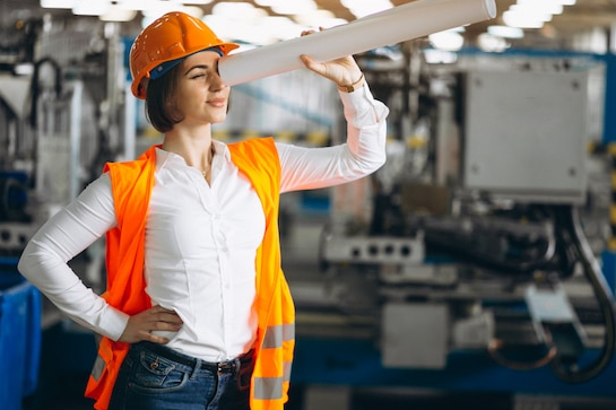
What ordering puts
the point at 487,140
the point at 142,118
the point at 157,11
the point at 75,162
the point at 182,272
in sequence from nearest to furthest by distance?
the point at 182,272, the point at 487,140, the point at 75,162, the point at 142,118, the point at 157,11

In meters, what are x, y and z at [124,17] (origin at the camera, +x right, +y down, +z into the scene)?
(-3.37, -3.45, 15.50)

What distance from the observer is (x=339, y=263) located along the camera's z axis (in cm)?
419

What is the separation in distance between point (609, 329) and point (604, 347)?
0.28 ft

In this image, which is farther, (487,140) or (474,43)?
(474,43)

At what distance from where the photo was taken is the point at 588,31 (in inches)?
776

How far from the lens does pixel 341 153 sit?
1.87 meters

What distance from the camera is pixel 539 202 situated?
393cm

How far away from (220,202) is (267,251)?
5.7 inches

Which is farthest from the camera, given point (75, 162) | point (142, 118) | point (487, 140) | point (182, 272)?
point (142, 118)

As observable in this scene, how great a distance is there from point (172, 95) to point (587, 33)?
64.6ft

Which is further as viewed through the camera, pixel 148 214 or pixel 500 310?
pixel 500 310

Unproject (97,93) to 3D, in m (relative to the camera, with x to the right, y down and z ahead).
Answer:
(-1.09, -0.58, 4.37)

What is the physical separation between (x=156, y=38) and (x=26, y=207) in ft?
8.60

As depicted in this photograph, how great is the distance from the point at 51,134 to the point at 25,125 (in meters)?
0.83

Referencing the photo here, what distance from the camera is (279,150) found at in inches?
74.1

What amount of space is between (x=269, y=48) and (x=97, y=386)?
31.9 inches

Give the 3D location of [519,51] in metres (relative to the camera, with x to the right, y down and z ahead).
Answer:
(1.16, -0.85, 4.68)

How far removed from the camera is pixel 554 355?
3962mm

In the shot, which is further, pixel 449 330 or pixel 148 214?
pixel 449 330

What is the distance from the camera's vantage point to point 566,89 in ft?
12.5

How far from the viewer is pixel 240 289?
5.63ft

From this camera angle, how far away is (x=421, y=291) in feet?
12.9
